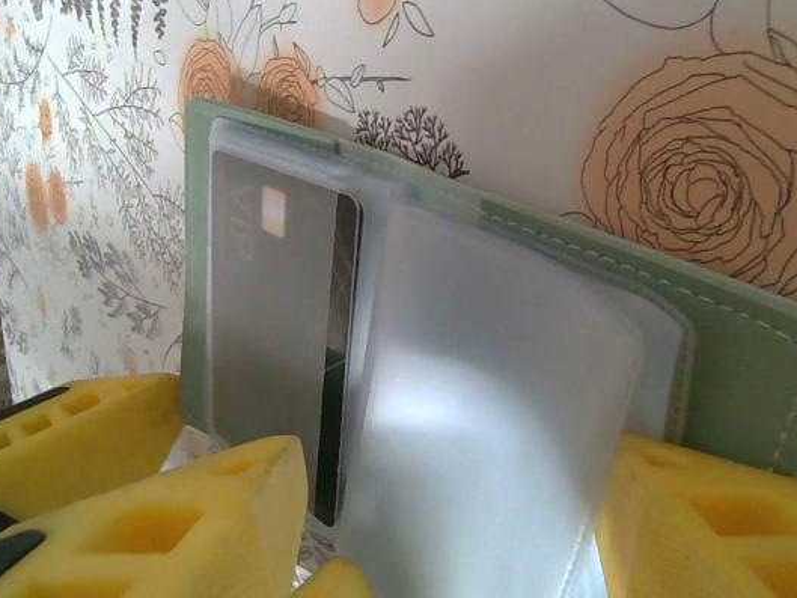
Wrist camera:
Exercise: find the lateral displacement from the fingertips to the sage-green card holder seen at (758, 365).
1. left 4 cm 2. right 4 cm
2
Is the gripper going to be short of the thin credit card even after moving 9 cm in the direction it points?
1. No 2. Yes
1
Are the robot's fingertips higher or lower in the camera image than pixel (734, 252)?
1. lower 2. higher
1
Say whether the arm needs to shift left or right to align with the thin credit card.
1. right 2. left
2
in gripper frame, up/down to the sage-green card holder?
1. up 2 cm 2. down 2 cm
1
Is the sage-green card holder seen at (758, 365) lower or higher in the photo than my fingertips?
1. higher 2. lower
1
